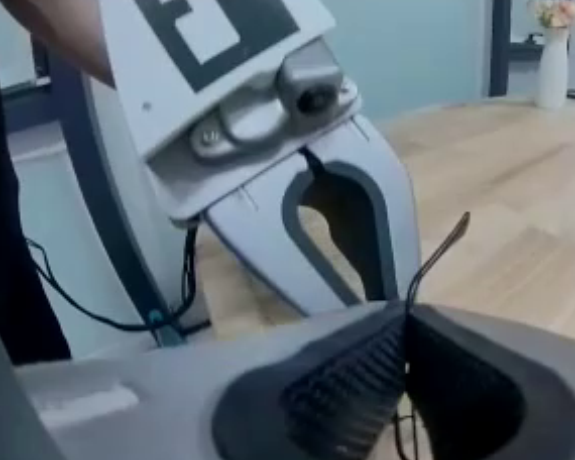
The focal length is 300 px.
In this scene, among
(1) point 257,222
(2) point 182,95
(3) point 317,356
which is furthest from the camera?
(1) point 257,222

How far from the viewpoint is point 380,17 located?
0.910 metres

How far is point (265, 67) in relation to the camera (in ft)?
0.353

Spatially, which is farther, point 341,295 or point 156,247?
point 156,247

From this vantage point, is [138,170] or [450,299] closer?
[450,299]

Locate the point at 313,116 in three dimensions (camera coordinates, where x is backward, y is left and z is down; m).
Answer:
(-0.124, -0.009, -0.047)

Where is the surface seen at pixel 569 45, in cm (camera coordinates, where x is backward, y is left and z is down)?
(-122.5, -188.1, -122.9)

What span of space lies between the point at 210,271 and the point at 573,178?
45.5 centimetres

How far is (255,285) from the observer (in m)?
0.269

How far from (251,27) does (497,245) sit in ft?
0.858

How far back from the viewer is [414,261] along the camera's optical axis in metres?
0.142

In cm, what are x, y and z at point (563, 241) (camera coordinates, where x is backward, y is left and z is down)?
(-21.0, -24.8, 2.5)

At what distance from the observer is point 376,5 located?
883 mm

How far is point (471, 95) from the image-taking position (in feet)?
4.044

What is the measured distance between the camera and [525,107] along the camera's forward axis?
0.632 metres

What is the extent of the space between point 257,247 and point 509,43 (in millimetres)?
1684

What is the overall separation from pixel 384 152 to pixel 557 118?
73.9cm

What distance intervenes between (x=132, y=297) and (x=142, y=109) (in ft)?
3.199

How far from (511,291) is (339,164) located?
0.563 ft

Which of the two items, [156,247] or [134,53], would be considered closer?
[134,53]

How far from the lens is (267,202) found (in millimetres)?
129

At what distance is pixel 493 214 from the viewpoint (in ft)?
0.900

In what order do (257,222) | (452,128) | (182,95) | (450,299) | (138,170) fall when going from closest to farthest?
(182,95) → (257,222) → (450,299) → (452,128) → (138,170)
